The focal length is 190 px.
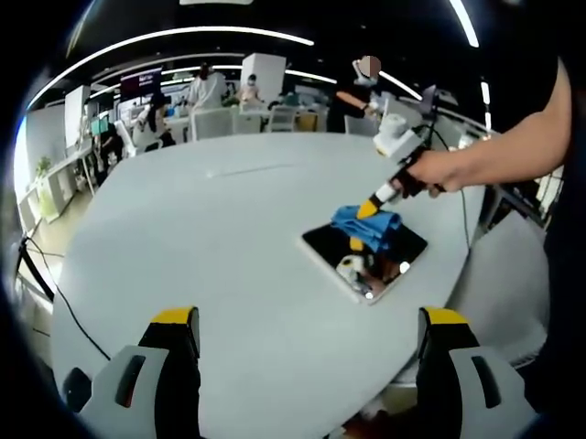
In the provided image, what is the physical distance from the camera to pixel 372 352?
17.7 centimetres

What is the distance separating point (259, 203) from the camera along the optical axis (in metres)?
0.411

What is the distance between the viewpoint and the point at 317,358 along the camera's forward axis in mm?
171

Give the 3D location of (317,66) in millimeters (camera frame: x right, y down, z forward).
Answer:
(379, -4675, 4420)

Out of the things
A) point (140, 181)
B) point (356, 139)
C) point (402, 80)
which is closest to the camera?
point (140, 181)

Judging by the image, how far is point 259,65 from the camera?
422.2cm

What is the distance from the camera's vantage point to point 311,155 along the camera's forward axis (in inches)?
30.34

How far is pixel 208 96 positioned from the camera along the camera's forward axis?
1.729m

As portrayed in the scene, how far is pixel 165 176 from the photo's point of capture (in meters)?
0.493

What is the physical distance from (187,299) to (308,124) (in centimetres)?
455.6

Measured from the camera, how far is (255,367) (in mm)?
154

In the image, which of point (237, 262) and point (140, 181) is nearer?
point (237, 262)

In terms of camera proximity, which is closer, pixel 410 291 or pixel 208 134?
pixel 410 291

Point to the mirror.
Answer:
(330,245)

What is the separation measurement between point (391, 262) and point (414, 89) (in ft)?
20.680

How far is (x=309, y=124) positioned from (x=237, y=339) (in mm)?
4606

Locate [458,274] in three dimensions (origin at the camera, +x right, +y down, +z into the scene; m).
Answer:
(0.303, 0.102, 0.286)

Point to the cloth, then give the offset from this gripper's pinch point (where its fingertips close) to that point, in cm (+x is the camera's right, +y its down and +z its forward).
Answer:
(368,225), offset (11.8, -4.6, 21.6)

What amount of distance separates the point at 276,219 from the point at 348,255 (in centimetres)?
15.4
